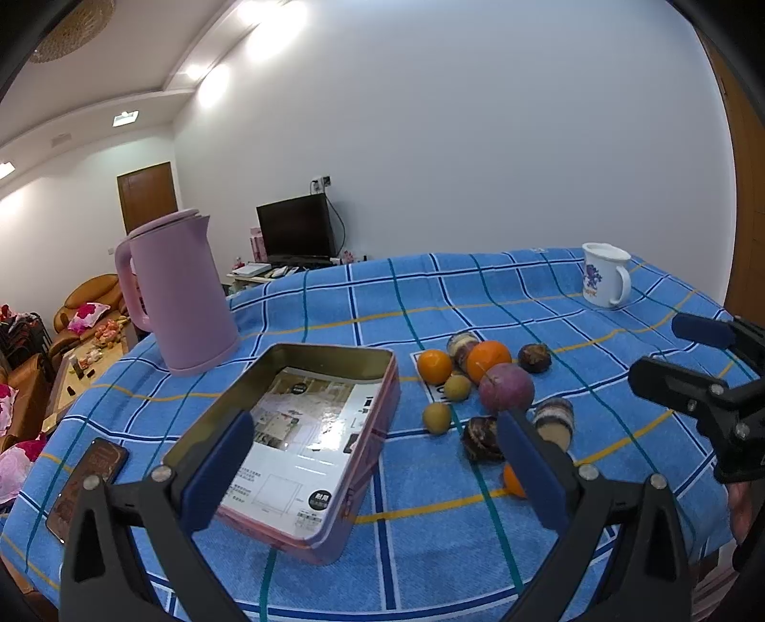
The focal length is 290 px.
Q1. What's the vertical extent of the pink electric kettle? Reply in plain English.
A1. It stands 0.208 m high.

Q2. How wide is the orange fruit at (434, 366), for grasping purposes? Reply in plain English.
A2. I'd say 0.036 m.

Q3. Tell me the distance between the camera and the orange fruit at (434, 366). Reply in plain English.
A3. Roughly 0.291 m.

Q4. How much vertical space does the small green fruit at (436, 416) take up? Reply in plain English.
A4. It stands 0.020 m high.

